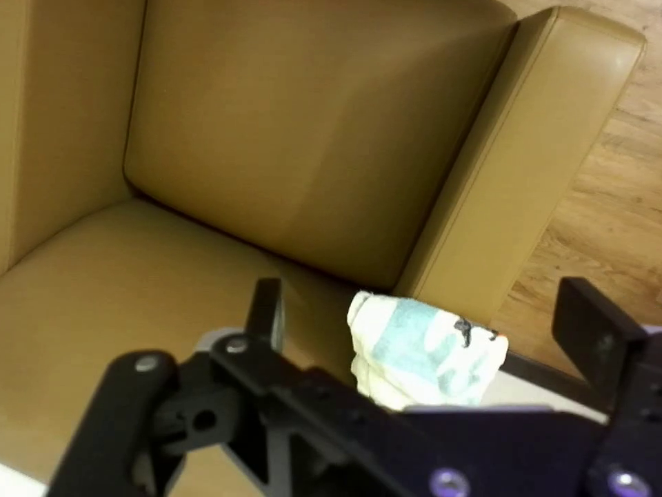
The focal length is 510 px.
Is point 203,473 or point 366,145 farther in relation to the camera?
point 366,145

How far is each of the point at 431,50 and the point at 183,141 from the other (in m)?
0.425

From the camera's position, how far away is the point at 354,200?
0.819 meters

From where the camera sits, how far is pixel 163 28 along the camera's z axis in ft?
2.575

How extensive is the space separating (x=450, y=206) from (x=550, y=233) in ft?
2.530

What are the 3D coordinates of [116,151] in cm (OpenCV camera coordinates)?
(-37.1, -16.8, 87.3)

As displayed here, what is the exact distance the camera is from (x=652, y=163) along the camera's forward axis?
113.2cm

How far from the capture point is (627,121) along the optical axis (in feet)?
3.641

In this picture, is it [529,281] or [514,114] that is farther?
[529,281]

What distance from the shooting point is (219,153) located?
2.769 feet

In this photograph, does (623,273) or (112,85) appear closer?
(112,85)

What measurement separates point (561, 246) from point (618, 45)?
83.8 centimetres

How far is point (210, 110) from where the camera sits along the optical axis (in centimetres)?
81.7

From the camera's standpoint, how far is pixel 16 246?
0.716m

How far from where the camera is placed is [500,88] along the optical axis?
57.4cm

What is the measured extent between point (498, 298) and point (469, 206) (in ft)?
0.393

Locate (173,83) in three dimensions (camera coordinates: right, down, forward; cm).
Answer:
(-25.4, -26.5, 81.5)

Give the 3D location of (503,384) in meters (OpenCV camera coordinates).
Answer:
(0.450, 0.355, 1.326)

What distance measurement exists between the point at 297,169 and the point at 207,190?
0.593 feet

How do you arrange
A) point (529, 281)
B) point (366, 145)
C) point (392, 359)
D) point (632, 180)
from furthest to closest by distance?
point (529, 281) → point (632, 180) → point (366, 145) → point (392, 359)

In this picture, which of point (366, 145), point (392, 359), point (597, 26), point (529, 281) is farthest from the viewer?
point (529, 281)

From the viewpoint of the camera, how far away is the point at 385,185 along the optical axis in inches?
31.41

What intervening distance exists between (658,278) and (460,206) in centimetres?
93.0
